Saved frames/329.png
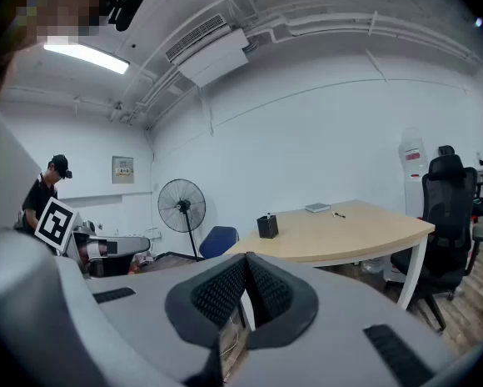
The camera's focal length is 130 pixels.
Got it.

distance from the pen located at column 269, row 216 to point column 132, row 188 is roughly 2.61 metres
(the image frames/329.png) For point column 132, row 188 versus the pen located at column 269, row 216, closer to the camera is the pen located at column 269, row 216.
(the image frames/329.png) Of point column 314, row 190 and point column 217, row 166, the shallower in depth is point column 314, row 190.
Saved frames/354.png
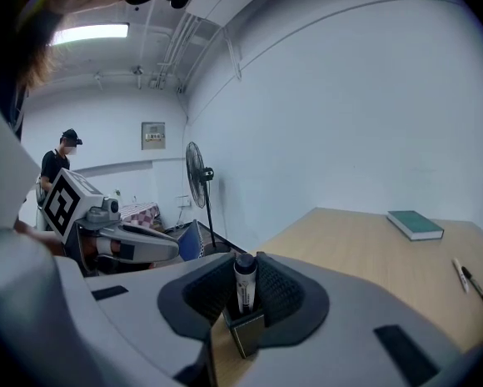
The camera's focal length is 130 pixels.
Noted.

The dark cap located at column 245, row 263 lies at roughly 0.10 metres from the camera.
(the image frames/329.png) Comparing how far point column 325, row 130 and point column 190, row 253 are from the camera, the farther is point column 190, row 253.
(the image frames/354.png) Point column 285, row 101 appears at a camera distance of 0.72 metres.
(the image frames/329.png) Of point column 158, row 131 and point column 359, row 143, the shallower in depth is point column 359, row 143.
